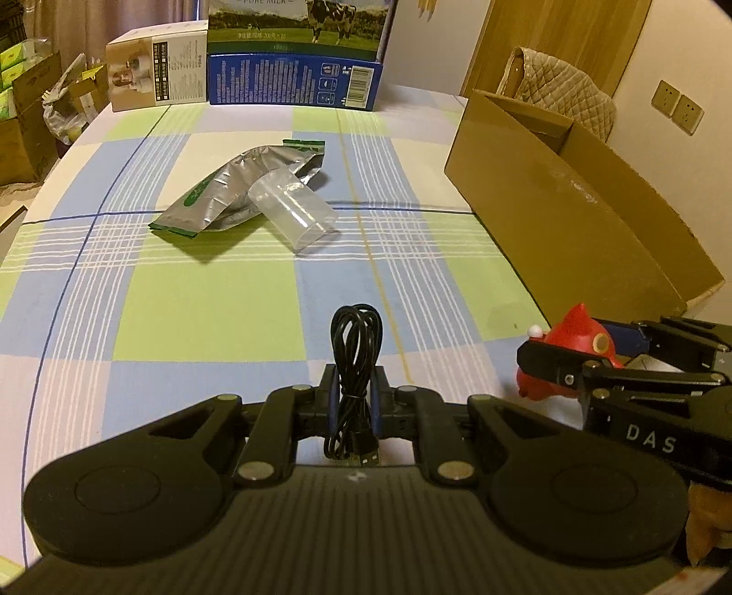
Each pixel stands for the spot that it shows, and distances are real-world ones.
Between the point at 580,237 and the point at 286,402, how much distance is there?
0.893 feet

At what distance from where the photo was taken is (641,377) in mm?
96

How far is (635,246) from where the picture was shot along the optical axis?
0.629 ft

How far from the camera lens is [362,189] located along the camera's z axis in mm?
378

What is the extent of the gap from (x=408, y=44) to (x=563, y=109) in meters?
0.640

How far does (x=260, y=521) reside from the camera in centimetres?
4.6

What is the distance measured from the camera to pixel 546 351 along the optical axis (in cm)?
15.0

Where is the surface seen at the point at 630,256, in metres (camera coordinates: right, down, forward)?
(0.208, -0.026, 0.197)

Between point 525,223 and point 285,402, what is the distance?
1.003 ft

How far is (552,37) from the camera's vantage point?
0.567m

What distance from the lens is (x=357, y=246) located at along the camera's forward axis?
1.050 feet

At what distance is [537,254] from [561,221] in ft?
0.156

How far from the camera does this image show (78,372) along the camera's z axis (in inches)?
7.31

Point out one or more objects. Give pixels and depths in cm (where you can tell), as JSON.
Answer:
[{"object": "coiled black USB cable", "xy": [355, 362]}, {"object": "silver foil pouch", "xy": [229, 195], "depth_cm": 28.3}, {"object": "clear plastic cup", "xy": [295, 213]}]

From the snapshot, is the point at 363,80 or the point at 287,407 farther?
the point at 363,80

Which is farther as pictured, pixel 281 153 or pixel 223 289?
pixel 281 153

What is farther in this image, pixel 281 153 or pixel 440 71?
pixel 440 71

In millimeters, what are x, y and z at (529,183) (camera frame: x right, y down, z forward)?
(169, -105, 294)
